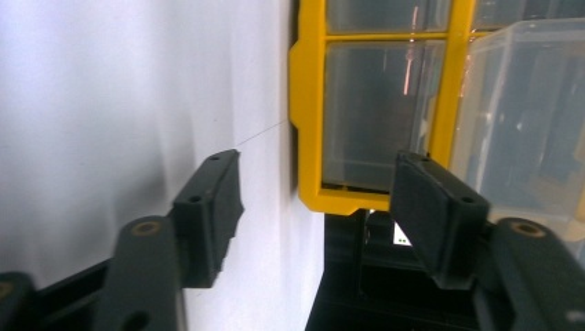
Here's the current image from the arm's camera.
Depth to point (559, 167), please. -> The camera is 19.8 cm from point (559, 167).
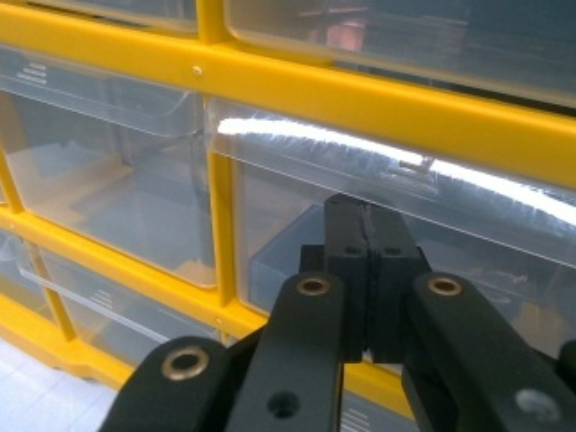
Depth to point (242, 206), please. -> The camera is 13.4 cm from point (242, 206).
